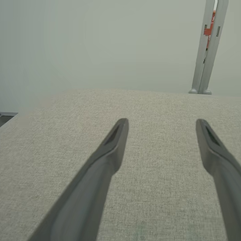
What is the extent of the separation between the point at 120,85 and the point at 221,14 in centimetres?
48.3

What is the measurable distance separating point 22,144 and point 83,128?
92 mm

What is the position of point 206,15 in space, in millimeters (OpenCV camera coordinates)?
(302, -380, 516)

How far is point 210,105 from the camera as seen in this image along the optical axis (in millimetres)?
330

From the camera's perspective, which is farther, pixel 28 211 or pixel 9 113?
pixel 9 113

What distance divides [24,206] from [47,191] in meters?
0.025

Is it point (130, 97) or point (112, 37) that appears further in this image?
point (112, 37)

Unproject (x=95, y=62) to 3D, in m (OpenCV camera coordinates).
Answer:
(-0.103, -0.241, 0.707)

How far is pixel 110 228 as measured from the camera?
169mm

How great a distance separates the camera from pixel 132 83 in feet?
2.384

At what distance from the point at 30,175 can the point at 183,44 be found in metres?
0.619

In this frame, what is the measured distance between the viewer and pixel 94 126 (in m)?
0.301

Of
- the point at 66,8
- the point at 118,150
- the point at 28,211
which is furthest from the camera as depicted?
the point at 66,8

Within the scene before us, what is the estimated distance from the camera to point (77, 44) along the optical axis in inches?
26.69

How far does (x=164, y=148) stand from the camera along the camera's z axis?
238 mm

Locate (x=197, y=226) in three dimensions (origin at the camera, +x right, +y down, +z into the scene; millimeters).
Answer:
(76, 108, 153)

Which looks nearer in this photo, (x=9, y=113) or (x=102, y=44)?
(x=102, y=44)

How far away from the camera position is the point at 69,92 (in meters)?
0.446

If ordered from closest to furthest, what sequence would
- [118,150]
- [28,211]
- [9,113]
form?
[118,150], [28,211], [9,113]

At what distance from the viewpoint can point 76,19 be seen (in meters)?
0.625

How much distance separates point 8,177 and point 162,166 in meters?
0.198

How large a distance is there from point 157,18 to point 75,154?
1.814ft

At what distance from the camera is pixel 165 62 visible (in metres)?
0.644
